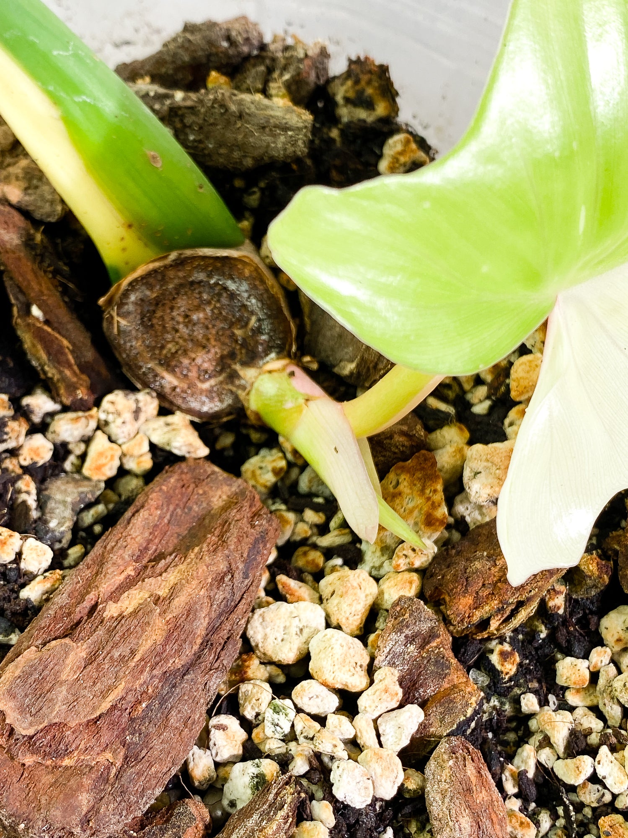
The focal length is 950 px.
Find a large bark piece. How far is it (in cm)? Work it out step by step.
Pixel: (425, 670)
Endpoints: (400, 597), (449, 732)
Size in the image = √((449 - 400)² + (732 - 597)²) = 144 px
Actual size ≈ 1.8 cm
Distance from the camera = focal length × actual size / size in the image = 950 × 1.8 / 144 = 11.9 cm
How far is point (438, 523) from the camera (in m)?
0.13
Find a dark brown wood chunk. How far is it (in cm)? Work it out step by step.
Pixel: (230, 125)
Endpoints: (135, 92), (308, 142)
Size in the image = √((308 - 135)² + (142 - 92)²) = 180 px
Actual size ≈ 2.7 cm
Distance from the camera = focal length × actual size / size in the image = 950 × 2.7 / 180 = 14.2 cm
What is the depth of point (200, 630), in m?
0.11
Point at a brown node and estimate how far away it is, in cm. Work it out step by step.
Pixel: (199, 328)
Endpoints: (107, 338), (288, 316)
Size in the image = √((288 - 107)² + (338 - 316)²) = 182 px
Actual size ≈ 2.6 cm
Distance from the camera = focal length × actual size / size in the image = 950 × 2.6 / 182 = 13.6 cm
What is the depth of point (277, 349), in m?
0.14
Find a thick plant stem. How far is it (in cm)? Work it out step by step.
Pixel: (388, 400)
Endpoints: (350, 424), (441, 375)
Size in the image = √((441 - 350)² + (424 - 375)²) = 103 px
Actual size ≈ 1.3 cm
Distance from the camera = focal length × actual size / size in the image = 950 × 1.3 / 103 = 12.0 cm
